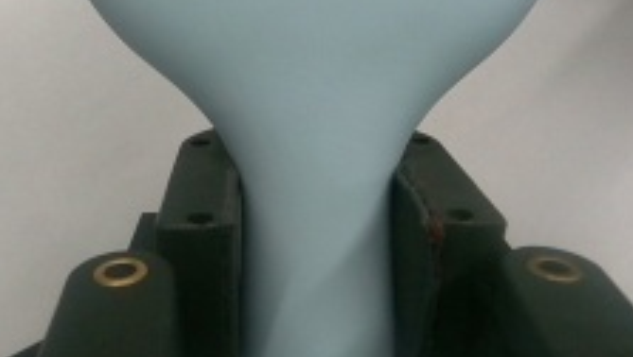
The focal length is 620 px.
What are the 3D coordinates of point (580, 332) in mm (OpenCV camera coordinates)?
(28, 16, 66)

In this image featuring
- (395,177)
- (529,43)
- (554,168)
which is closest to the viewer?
(395,177)

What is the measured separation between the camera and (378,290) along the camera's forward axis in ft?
0.299

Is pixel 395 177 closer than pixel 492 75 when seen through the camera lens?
Yes

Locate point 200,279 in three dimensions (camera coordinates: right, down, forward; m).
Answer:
(-0.015, 0.013, 0.077)

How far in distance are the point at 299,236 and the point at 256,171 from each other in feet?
0.037

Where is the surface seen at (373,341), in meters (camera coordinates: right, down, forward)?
(0.008, 0.024, 0.089)

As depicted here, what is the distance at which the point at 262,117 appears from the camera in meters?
0.085

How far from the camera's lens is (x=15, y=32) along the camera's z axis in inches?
8.12

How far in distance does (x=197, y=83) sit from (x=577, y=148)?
0.175m

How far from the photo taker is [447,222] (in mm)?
79

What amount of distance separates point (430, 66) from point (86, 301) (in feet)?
0.175

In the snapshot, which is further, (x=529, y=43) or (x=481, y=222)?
(x=529, y=43)

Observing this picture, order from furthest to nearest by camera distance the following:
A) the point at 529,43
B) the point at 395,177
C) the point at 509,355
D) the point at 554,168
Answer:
the point at 529,43, the point at 554,168, the point at 395,177, the point at 509,355

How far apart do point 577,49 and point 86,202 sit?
0.191m

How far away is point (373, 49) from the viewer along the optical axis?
82 millimetres

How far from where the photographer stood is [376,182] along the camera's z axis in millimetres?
91

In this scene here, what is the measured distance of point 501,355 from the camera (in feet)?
0.242

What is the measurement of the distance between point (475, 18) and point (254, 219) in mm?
41

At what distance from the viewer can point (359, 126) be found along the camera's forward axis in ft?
0.284

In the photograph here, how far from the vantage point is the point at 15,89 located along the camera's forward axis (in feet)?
0.640

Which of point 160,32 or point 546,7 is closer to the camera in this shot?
point 160,32

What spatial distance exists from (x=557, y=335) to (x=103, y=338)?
0.048m
